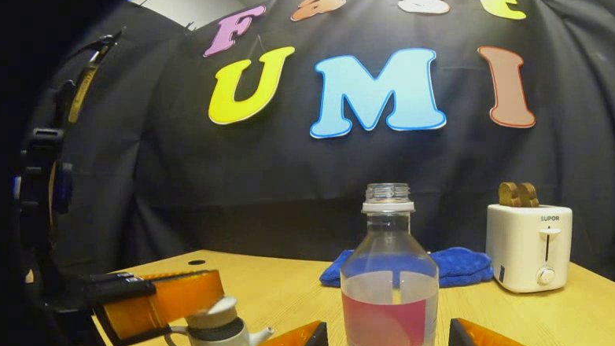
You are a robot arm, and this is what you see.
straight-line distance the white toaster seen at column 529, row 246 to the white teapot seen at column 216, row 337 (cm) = 41.2
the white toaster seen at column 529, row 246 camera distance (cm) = 24.0
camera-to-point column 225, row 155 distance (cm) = 85.6
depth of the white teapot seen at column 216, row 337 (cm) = 14.8
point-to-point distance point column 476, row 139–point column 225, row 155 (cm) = 78.1
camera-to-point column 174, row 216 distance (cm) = 93.4
